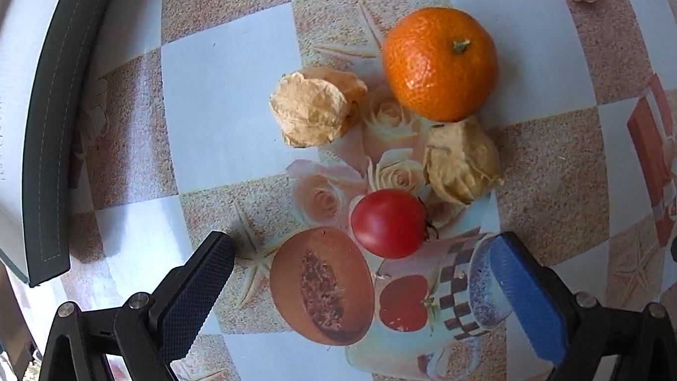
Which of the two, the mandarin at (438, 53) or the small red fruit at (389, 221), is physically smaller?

small red fruit

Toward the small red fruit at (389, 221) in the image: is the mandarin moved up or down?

down

